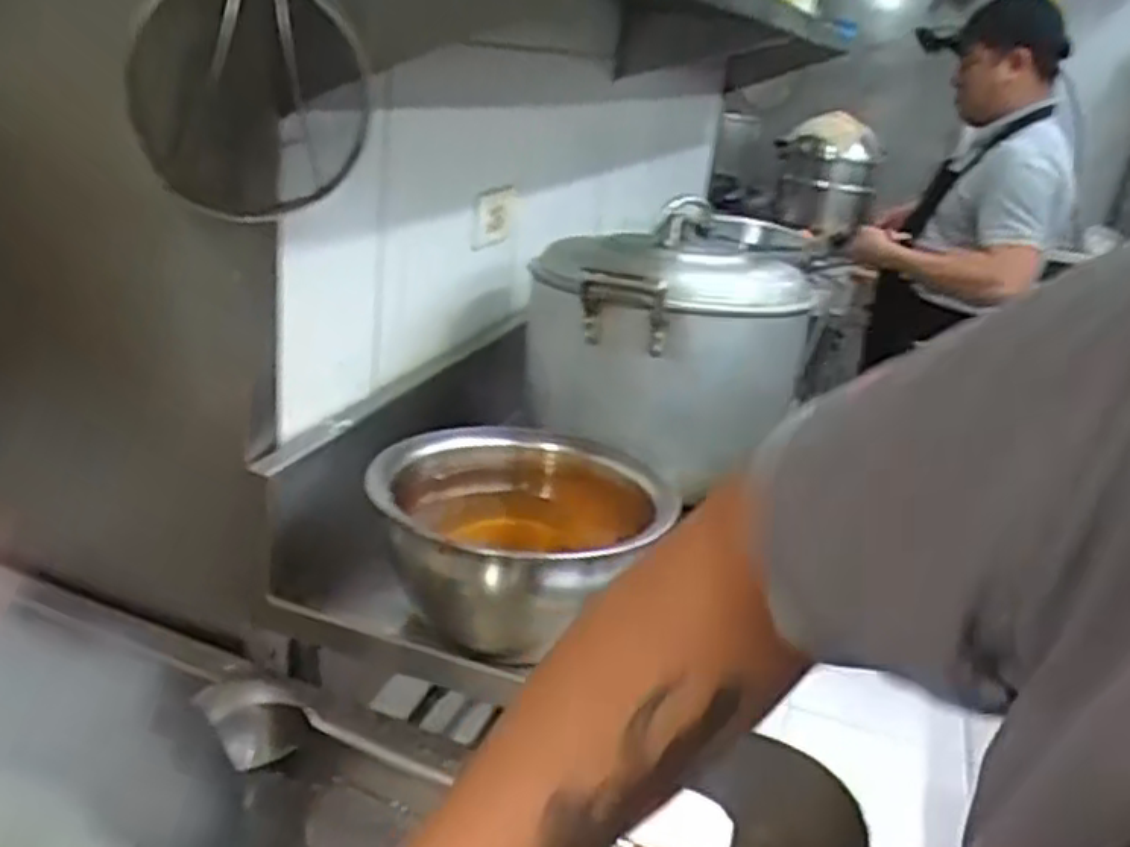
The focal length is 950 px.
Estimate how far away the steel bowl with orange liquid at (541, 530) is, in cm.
94.0
